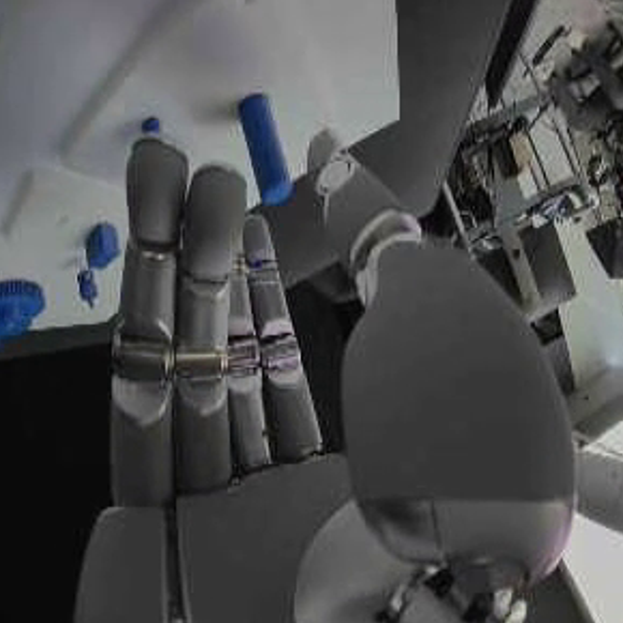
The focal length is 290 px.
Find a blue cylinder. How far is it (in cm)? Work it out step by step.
Pixel: (263, 149)
Endpoints: (250, 94), (280, 204)
Size in the image = sqrt((280 - 250)**2 + (204 - 94)**2) = 114 px
Physical size ~ 4.7 cm
Depth = focal length * physical size / size in the image = 290 * 4.7 / 114 = 12.0 cm
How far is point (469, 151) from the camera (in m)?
1.161
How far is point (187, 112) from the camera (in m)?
0.117
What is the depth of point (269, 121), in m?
0.126
